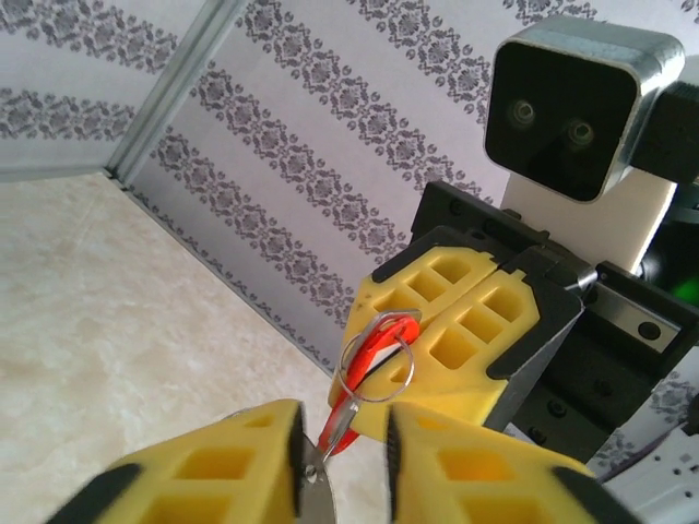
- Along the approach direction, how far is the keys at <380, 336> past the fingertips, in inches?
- Roughly 0.7 in ahead of the tips.
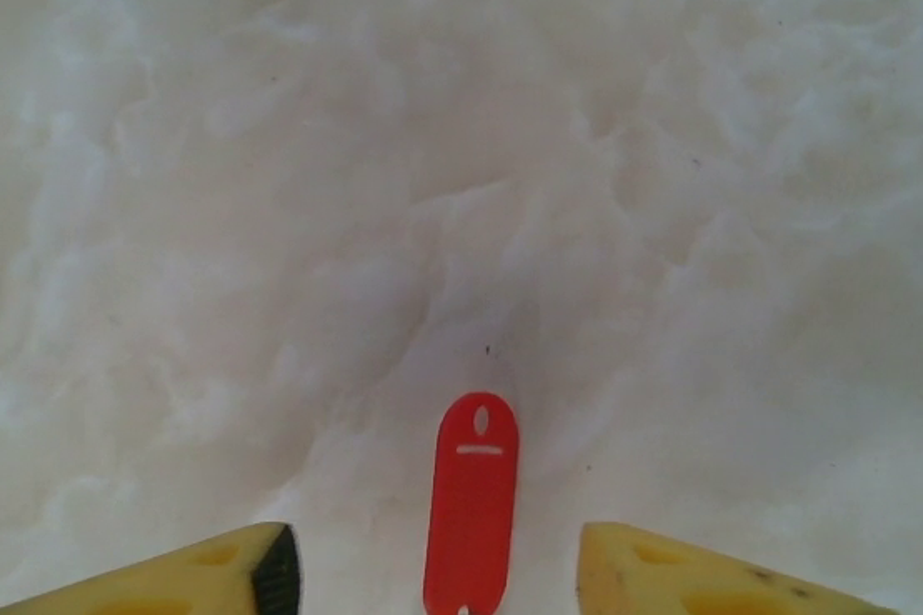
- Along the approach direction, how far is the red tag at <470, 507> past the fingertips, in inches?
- Roughly 1.4 in ahead of the tips.
